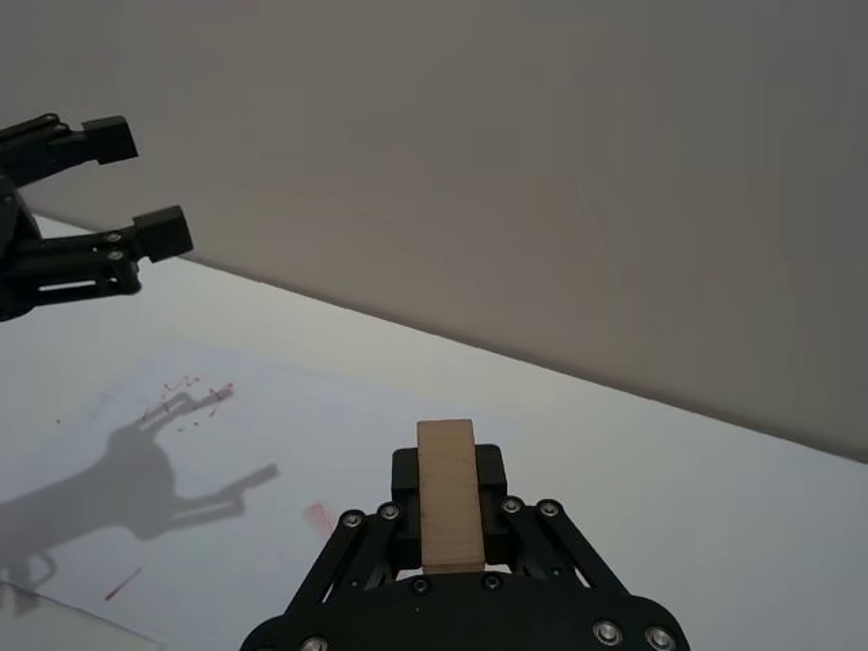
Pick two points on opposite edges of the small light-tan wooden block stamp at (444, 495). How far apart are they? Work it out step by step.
Actual span ≈ 1.6 cm
Edge pixels: (421, 497), (478, 494)
Span in the image = √((478 − 421)² + (497 − 494)²) = 57 px
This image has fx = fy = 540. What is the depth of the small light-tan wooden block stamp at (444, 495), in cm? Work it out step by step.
Distance from the camera = focal length × actual span / span in the image = 540 × 1.6 / 57 = 15.2 cm
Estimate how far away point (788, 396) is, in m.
0.362
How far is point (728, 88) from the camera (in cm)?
27.9
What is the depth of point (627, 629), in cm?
9.7
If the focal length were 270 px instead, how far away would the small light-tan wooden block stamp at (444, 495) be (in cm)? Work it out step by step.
Distance from the camera = focal length × actual span / span in the image = 270 × 1.6 / 57 = 7.6 cm
